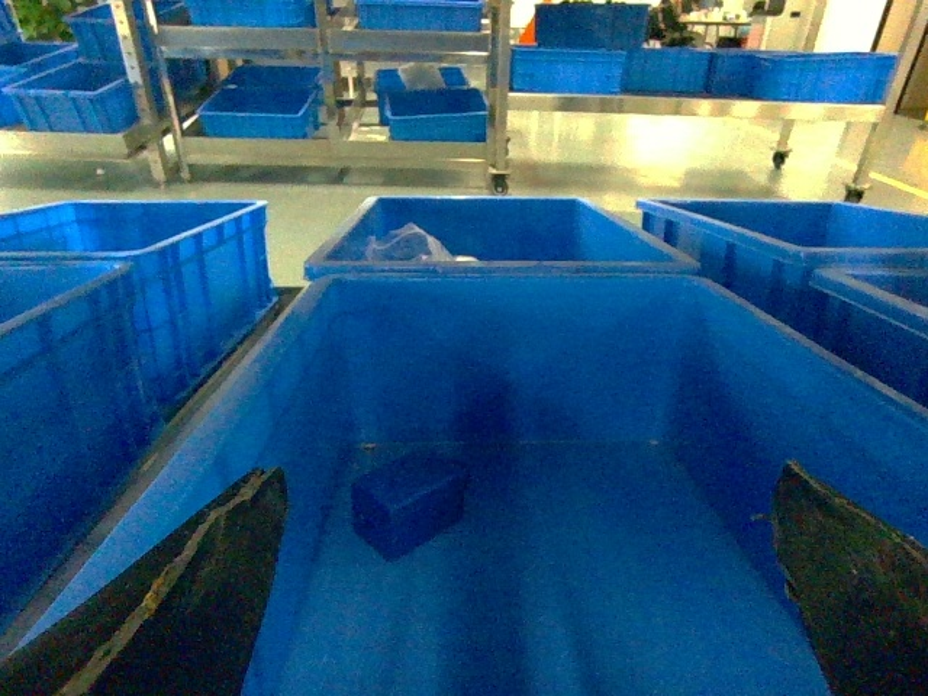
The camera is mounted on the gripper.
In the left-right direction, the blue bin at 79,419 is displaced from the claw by 29.7 centimetres to the left.
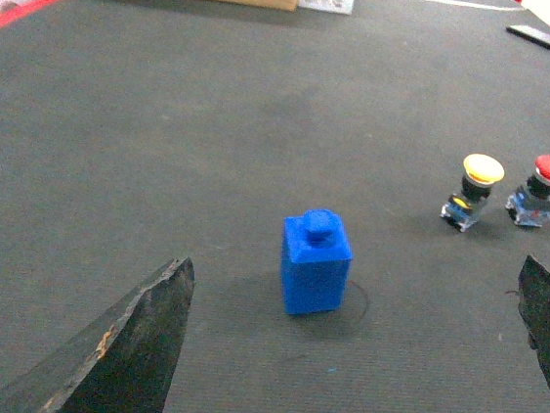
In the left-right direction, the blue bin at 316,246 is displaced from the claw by 1.2 centimetres to the left.
